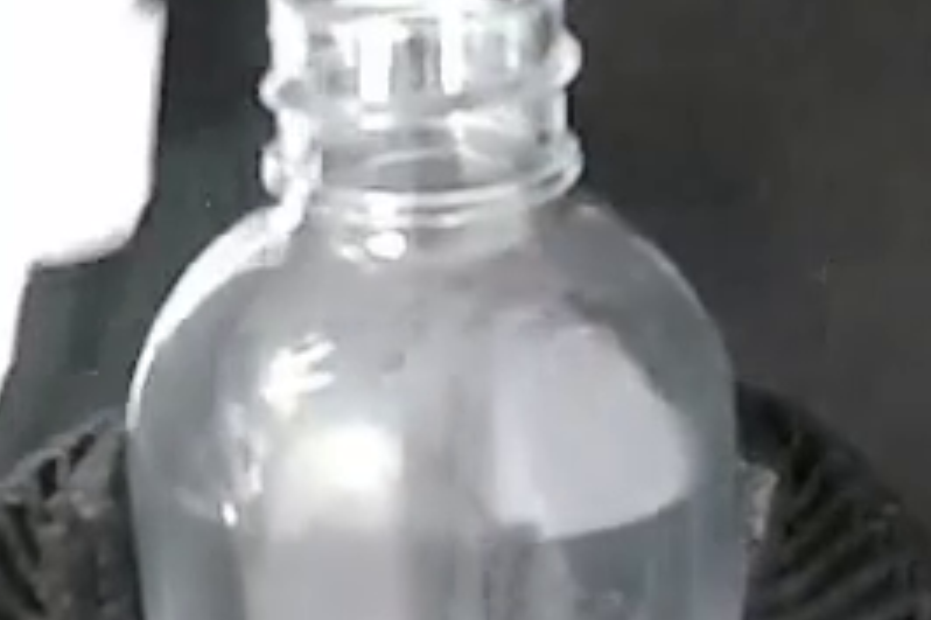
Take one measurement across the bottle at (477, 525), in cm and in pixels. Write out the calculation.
Physical span ≈ 4.4 cm
Edge pixels: (134, 525), (740, 525)
Span in pixels = 740 - 134 = 606 px
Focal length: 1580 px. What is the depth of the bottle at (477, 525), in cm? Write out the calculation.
Depth = focal length · physical span / span in pixels = 1580 · 4.4 / 606 = 11.5 cm
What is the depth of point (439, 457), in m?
0.11
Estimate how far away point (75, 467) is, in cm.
12.0
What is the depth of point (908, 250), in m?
0.15
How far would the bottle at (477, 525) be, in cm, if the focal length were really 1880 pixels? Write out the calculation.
Depth = focal length · physical span / span in pixels = 1880 · 4.4 / 606 = 13.7 cm
